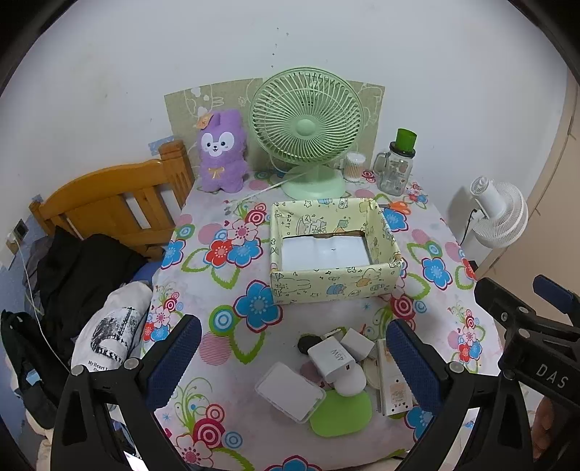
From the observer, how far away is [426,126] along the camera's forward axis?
532mm

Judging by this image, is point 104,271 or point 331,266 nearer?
point 331,266

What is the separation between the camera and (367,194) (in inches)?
22.50

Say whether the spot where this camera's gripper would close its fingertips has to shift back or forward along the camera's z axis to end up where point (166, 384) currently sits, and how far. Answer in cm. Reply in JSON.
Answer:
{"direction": "back", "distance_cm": 6.2}

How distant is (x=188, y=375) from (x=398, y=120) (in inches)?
31.58

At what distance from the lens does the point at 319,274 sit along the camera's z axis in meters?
0.298

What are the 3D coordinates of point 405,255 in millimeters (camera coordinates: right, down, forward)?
(243, 6, 436)

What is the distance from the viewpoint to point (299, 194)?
54.8cm

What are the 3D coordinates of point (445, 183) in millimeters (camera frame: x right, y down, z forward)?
(613, -278, 704)

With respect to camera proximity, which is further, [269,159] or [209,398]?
[269,159]

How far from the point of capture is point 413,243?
18.07 inches

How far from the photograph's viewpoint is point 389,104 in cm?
48.9

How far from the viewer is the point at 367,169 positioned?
660mm

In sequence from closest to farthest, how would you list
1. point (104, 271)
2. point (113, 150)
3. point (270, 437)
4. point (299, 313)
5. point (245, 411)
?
point (270, 437) < point (245, 411) < point (299, 313) < point (113, 150) < point (104, 271)

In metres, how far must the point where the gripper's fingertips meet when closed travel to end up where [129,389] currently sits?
0.099

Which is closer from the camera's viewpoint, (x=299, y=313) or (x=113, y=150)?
(x=299, y=313)

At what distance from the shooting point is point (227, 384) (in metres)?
0.285

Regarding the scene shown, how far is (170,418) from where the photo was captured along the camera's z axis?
23.8cm

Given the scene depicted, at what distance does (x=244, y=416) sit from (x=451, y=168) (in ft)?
3.172

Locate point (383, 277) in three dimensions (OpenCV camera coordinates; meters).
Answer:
(0.138, 0.037, 0.316)

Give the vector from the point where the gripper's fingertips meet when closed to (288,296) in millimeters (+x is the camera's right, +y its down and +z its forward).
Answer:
(-5, 33, 214)

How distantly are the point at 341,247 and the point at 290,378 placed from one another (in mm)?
266

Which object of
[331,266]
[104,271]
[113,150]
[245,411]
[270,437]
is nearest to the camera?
[270,437]

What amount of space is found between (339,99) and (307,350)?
0.417 m

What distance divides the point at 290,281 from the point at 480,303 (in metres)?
0.242

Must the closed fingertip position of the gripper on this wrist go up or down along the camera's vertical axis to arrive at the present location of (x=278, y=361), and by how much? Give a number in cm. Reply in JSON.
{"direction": "down", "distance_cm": 12.2}

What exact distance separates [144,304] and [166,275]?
240 millimetres
